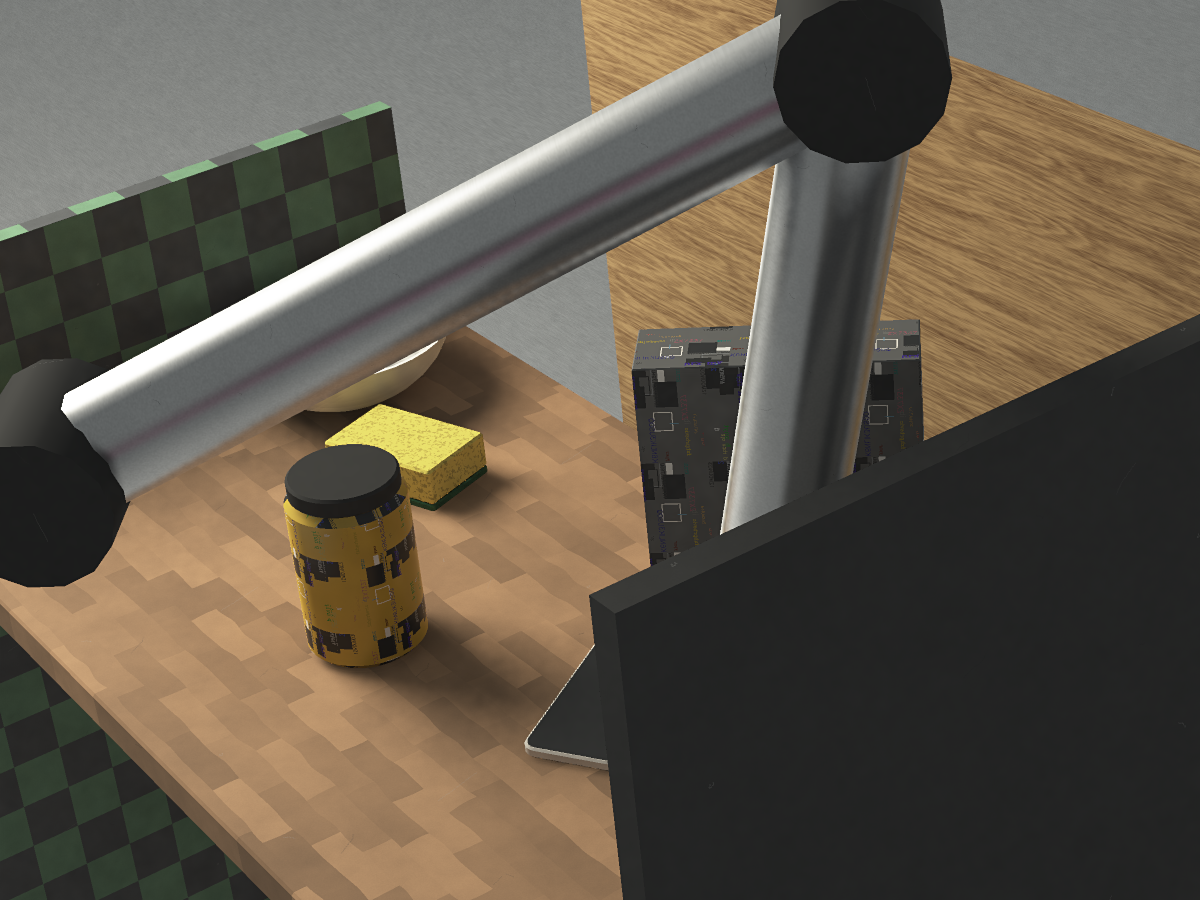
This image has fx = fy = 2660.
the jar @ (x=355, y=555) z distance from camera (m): 1.9
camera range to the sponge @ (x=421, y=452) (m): 2.1
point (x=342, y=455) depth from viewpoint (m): 1.9
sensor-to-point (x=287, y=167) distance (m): 2.3
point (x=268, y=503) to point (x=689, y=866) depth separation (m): 0.9
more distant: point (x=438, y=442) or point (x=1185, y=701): point (x=438, y=442)
